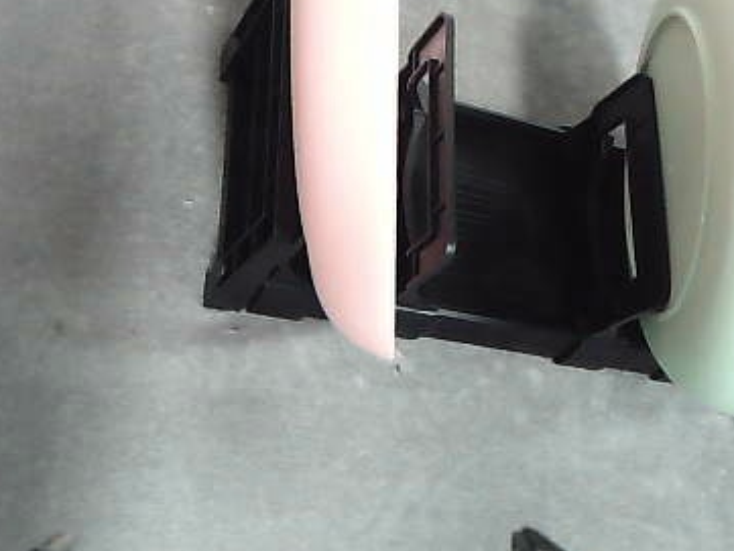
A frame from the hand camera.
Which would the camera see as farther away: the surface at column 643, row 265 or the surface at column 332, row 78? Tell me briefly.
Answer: The surface at column 643, row 265 is further away.
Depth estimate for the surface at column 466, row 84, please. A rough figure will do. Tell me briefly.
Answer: The surface at column 466, row 84 sits about 48 centimeters away.
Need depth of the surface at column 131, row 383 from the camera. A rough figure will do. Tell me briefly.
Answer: Depth: 35 centimeters.
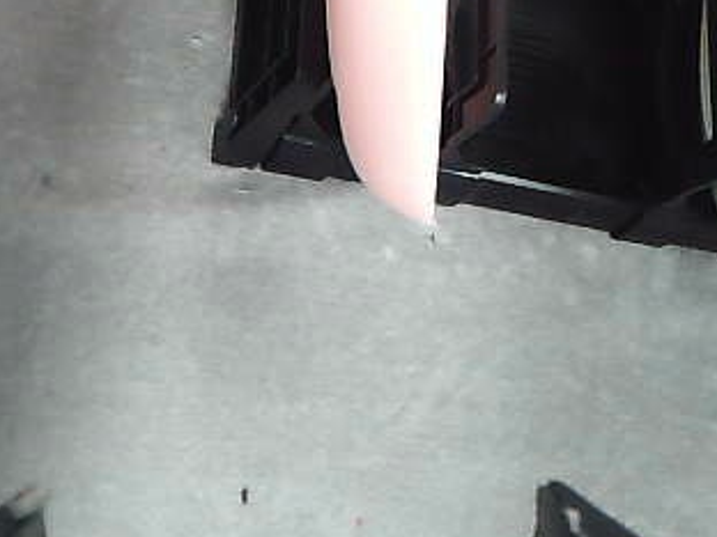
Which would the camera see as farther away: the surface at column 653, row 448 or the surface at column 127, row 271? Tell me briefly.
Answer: The surface at column 653, row 448 is further away.
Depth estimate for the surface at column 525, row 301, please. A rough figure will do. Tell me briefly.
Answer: The surface at column 525, row 301 sits about 42 centimeters away.
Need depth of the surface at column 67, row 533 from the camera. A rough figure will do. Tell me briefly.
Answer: Depth: 32 centimeters.
